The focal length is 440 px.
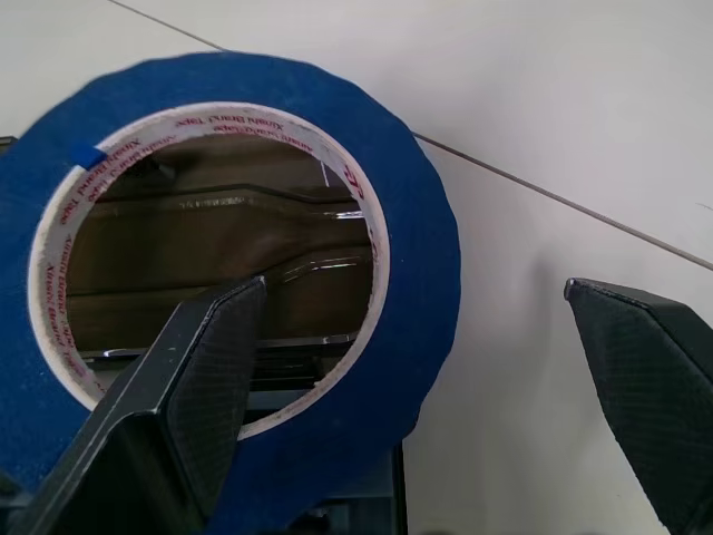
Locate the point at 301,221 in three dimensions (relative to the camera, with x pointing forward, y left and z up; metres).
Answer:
(0.134, 0.015, 0.014)

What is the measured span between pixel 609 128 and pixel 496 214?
5.2cm

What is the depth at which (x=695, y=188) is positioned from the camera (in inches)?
5.36

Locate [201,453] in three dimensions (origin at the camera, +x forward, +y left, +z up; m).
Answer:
(0.066, 0.023, -0.028)

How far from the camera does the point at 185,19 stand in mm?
188

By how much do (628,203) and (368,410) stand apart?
0.106 m

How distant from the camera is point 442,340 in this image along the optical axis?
0.101 metres

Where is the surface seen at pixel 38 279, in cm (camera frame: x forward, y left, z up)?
(10.6, 7.6, -0.3)

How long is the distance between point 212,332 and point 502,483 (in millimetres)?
82

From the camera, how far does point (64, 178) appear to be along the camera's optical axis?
111 mm

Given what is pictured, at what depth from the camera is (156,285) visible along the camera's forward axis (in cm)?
12.7

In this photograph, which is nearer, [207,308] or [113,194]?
[207,308]

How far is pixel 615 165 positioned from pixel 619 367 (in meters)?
0.088

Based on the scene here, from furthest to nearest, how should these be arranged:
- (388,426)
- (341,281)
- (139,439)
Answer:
(341,281), (388,426), (139,439)

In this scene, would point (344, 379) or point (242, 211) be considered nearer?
point (344, 379)

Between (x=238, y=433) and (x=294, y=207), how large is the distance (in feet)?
0.230

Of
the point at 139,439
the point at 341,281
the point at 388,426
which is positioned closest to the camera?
the point at 139,439

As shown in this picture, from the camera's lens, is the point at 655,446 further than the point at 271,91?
No

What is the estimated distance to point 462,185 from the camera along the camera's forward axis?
5.65 inches

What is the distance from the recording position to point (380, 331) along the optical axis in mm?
98

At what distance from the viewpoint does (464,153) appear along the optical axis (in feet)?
0.487

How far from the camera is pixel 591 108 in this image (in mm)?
151

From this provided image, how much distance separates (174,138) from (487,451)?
0.118 meters
